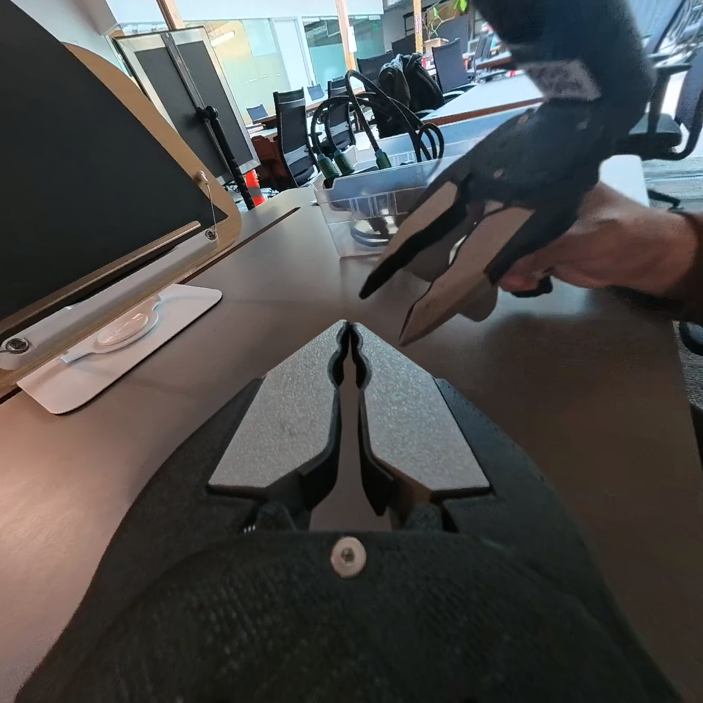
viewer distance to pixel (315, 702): 37 millimeters
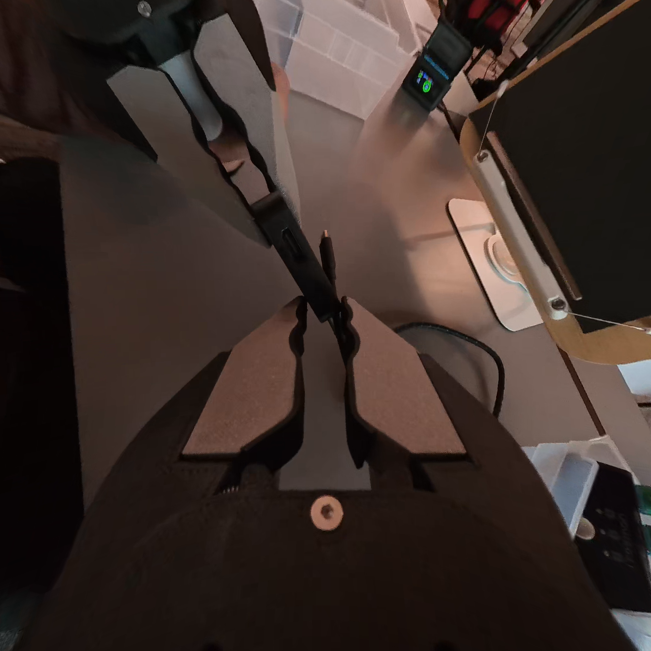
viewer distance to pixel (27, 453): 230 millimeters
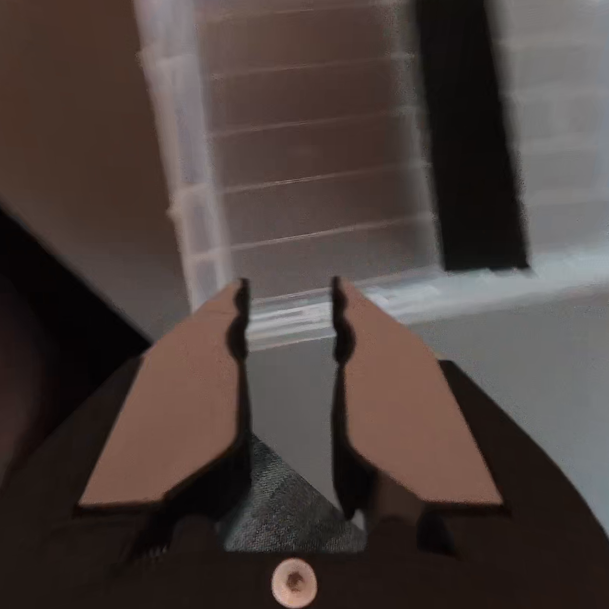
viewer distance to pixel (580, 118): 265 millimeters
